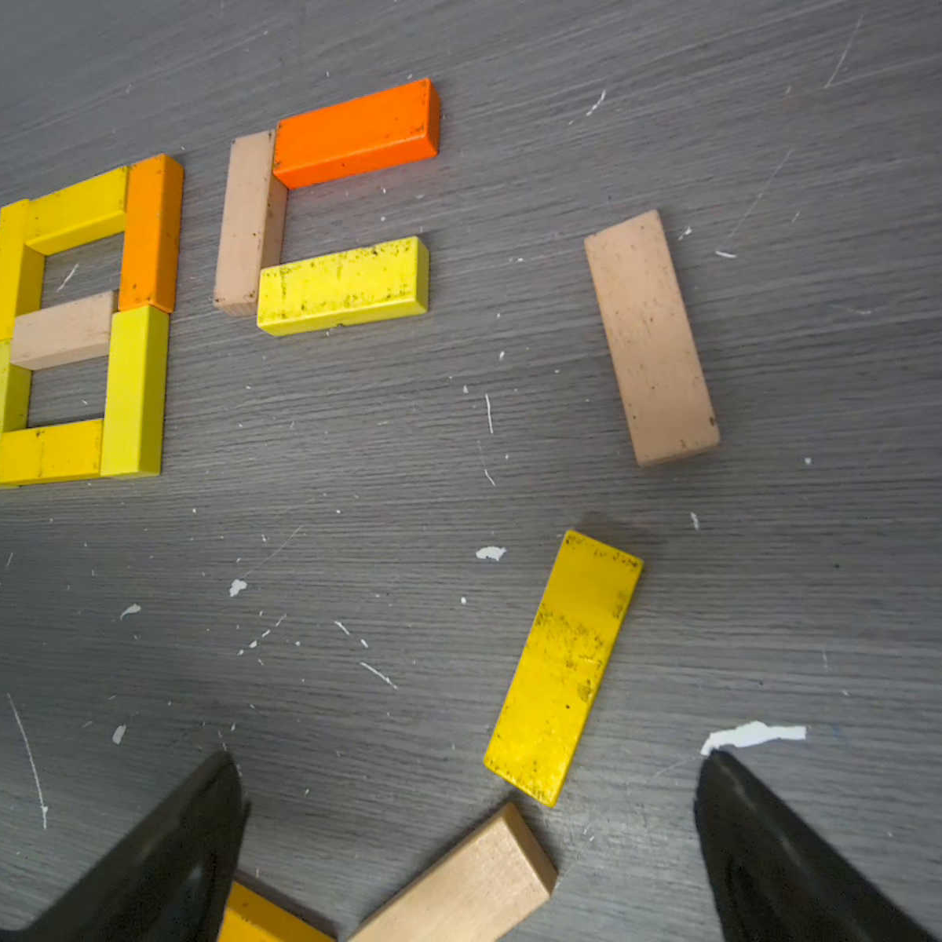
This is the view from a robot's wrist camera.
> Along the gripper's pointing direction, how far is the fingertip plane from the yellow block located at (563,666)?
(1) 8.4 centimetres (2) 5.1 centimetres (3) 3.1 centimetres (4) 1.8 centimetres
1
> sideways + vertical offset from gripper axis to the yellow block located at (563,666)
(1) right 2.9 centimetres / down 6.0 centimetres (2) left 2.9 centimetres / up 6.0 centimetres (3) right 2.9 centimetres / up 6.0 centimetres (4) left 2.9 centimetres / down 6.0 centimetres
1
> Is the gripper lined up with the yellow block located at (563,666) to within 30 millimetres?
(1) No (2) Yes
1
